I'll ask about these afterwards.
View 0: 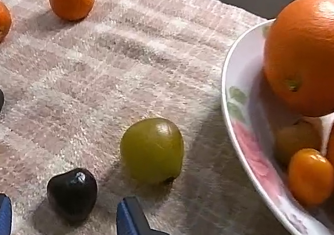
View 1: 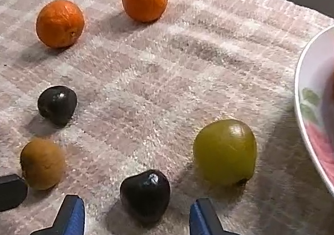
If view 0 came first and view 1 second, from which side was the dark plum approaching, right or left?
left
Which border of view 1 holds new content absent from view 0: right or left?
left
